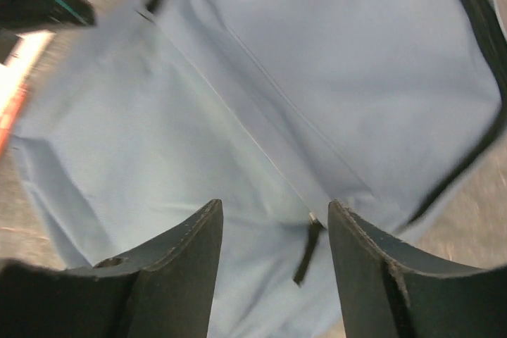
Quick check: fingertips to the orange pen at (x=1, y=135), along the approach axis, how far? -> Roughly 0.154 metres.
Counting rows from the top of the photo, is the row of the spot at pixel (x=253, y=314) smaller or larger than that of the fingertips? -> The row number is larger for the spot at pixel (x=253, y=314).
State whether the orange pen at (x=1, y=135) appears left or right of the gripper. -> For the orange pen at (x=1, y=135), it's left.
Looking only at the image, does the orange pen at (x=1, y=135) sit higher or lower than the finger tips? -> The orange pen at (x=1, y=135) is higher in the image.
